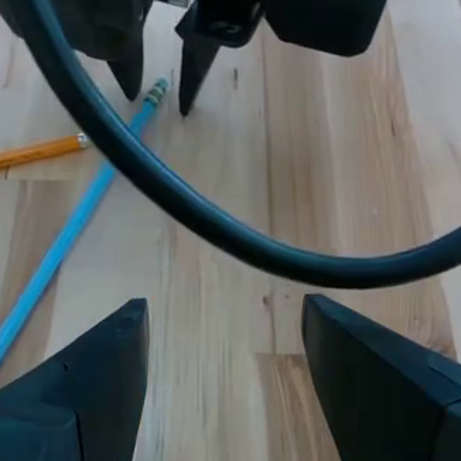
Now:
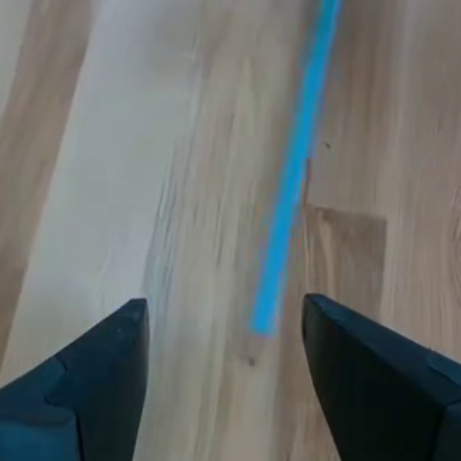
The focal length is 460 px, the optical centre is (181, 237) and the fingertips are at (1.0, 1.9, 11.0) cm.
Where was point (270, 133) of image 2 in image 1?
[234, 292]
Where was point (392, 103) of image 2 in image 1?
[336, 251]
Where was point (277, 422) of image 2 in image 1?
out of view
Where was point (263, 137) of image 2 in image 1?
[229, 297]
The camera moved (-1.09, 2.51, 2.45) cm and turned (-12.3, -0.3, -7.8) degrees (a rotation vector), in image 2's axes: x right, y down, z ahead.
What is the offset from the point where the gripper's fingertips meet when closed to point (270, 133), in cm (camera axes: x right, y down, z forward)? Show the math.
Same point in image 1: (234, 292)
Lens distortion: small
Corrected for the turn = (234, 292) rotated by (12.3, 0.3, 7.8) degrees = (235, 200)
Parallax in y = 200 - 133 = 67 px
Pixels from centre = 200 - 237 = -37 px
Depth = (focal length * move down - pixels from centre * move ahead) / parallax = (460 * 2.51 - (-37) * 2.45) / 67 = (1154.6 - (-90.65)) / 67 = 1245.25 / 67 = 18.6 cm
Right of the camera = (x - centre x) * depth / focal length = (270 - 181) * 18.6 / 460 = 3.6 cm
Down from the camera = (y - centre y) * depth / focal length = (133 - 237) * 18.6 / 460 = -4.2 cm
From the fingertips = (right, down, depth) - fingertips = (3.6, -4.2, 18.6) - (1.0, 1.9, 11.0) = (2.6, -6.1, 7.6) cm
Would the fingertips close on that exact spot? no
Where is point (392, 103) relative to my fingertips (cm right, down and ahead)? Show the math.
Same point in image 1: (336, 251)
Lens distortion: small
Corrected for the turn = (336, 251) rotated by (12.3, 0.3, 7.8) degrees = (344, 173)
Parallax in y = 173 - 103 = 70 px
Pixels from centre = 173 - 237 = -64 px
Depth = (focal length * move down - pixels from centre * move ahead) / parallax = (460 * 2.51 - (-64) * 2.45) / 70 = (1154.6 - (-156.8)) / 70 = 1311.4 / 70 = 18.7 cm
Right of the camera = (x - centre x) * depth / focal length = (392 - 181) * 18.7 / 460 = 8.6 cm
Down from the camera = (y - centre y) * depth / focal length = (103 - 237) * 18.7 / 460 = -5.4 cm
From the fingertips = (right, down, depth) - fingertips = (8.6, -5.4, 18.7) - (1.0, 1.9, 11.0) = (7.6, -7.3, 7.7) cm
Would the fingertips close on that exact spot? no
